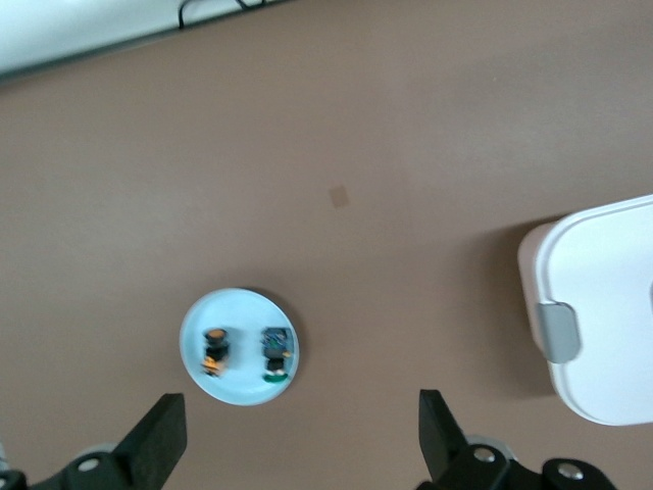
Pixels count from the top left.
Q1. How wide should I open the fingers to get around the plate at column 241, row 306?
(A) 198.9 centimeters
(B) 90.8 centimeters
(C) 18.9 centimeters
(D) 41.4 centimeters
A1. C

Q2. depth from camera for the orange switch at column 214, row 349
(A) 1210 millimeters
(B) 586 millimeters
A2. B

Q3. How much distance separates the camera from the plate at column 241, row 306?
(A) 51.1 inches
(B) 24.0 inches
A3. B

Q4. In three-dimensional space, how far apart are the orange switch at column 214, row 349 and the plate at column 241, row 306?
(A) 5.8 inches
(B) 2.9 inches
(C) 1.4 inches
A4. B

